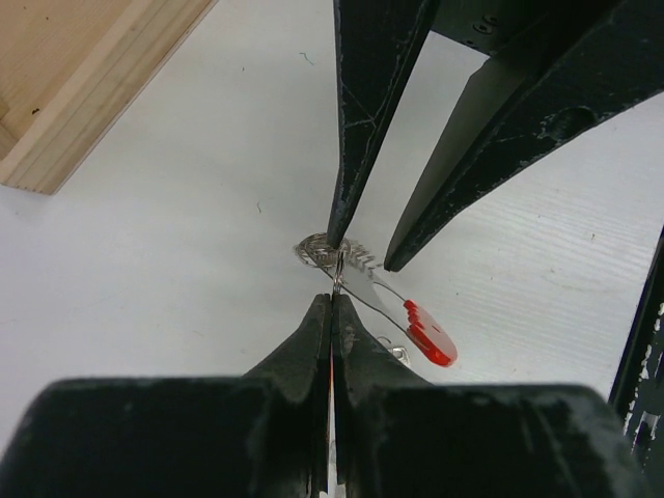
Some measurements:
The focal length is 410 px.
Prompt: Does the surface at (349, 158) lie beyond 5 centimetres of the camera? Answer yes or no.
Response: yes

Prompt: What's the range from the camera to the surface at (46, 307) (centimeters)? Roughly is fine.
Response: 38 centimetres

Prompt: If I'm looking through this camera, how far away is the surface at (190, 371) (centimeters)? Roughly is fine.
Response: 35 centimetres

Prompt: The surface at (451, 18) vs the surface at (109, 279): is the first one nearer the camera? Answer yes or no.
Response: yes

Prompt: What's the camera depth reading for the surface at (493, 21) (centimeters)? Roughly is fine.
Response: 11 centimetres

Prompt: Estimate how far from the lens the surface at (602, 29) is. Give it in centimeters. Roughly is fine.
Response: 6 centimetres

